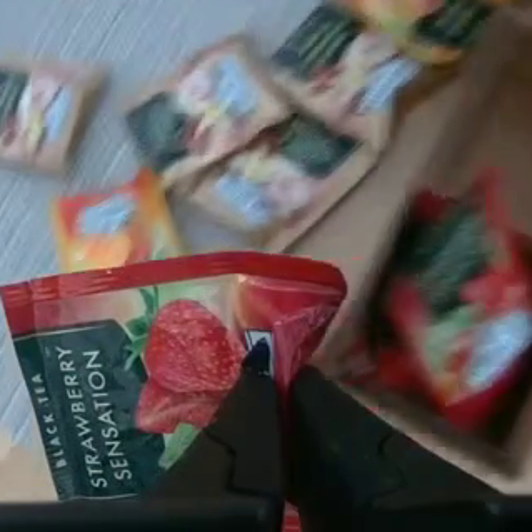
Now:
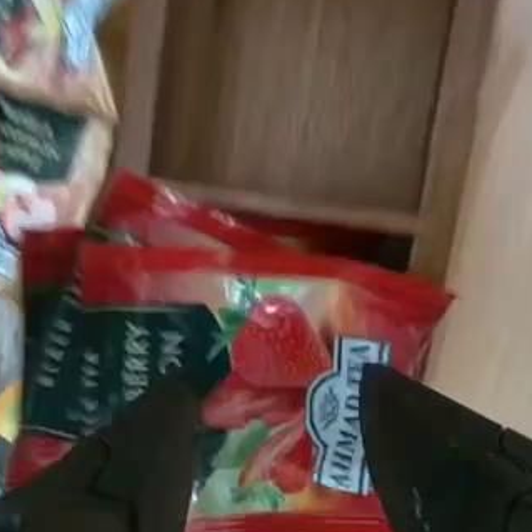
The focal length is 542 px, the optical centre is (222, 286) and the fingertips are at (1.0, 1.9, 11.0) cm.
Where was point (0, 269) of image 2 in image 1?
[253, 219]
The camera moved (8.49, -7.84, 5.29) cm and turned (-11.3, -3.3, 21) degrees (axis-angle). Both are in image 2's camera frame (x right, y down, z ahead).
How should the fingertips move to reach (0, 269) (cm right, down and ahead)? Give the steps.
In image 1: (253, 219)
Lens distortion: small
With the camera's turn undone = (253, 219) rotated by (11.3, 3.3, -21) degrees = (238, 95)
Shift in x = 238 − 0 = 238 px
Pixels from centre = 238 − 222 = 16 px
Depth = (focal length × move right − pixels from centre × move ahead) / shift = (542 × 8.49 − 16 × 5.29) / 238 = (4601.58 − 84.64) / 238 = 4516.94 / 238 = 19.0 cm
Right of the camera = (x − centre x) × depth / focal length = (0 − 222) × 19.0 / 542 = -7.8 cm
Down from the camera = (y − centre y) × depth / focal length = (269 − 286) × 19.0 / 542 = -0.6 cm
Offset = (right, down, depth) − fingertips = (-7.8, -0.6, 19.0) − (1.0, 1.9, 11.0) = (-8.8, -2.5, 8.0) cm
Would the fingertips close on that exact spot? no
